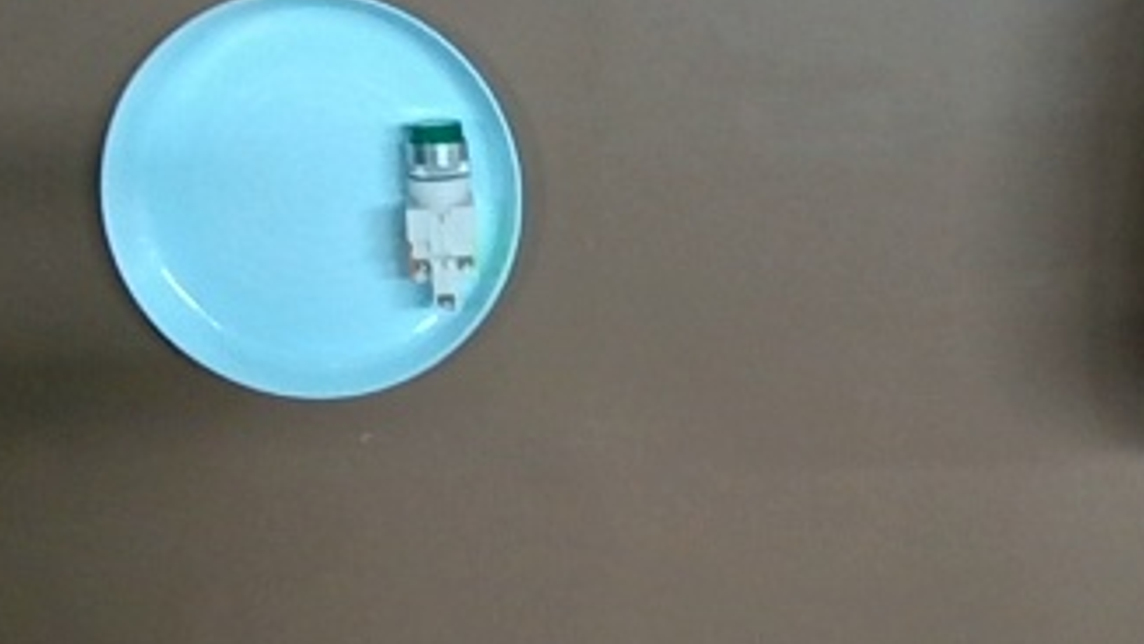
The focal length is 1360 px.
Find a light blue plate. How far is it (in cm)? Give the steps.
Position in the image: (253, 152)
Endpoints: (103, 194), (519, 194)
Apparent size = 519 − 103 = 416 px
Actual size ≈ 18.4 cm
Distance = focal length × actual size / apparent size = 1360 × 18.4 / 416 = 60.2 cm
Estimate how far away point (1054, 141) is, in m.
0.612
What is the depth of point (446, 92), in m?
0.597
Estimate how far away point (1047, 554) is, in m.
0.660
